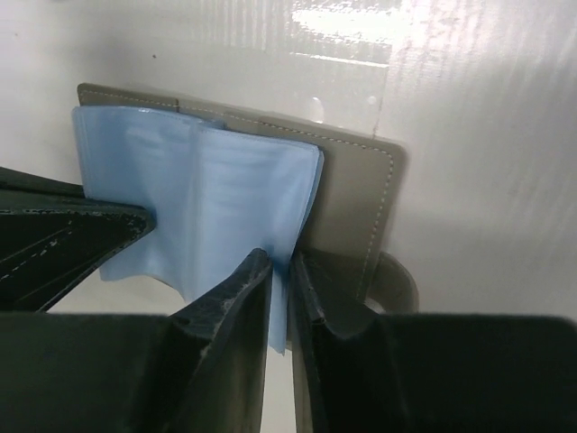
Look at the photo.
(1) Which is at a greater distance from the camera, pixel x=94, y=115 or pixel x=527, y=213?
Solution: pixel x=94, y=115
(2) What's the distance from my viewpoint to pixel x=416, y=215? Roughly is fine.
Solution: roughly 13 cm
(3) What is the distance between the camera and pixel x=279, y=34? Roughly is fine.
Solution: roughly 13 cm
